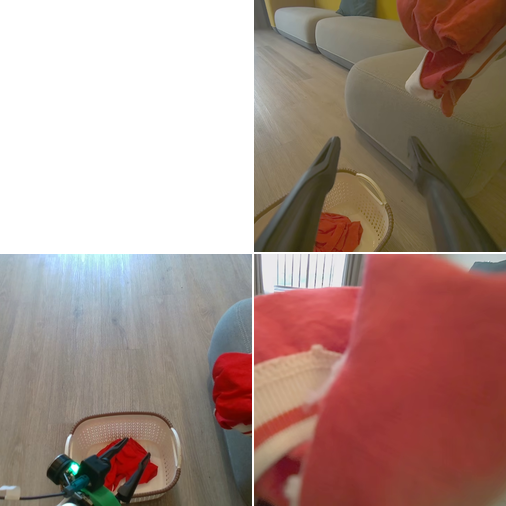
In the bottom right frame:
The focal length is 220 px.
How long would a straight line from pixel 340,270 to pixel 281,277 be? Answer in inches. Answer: 38.0 in.
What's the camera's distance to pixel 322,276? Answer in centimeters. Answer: 346.3 cm.
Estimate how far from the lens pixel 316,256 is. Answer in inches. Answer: 129.9 in.
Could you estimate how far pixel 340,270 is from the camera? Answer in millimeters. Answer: 3456 mm.
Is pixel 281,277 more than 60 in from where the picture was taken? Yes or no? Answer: Yes.
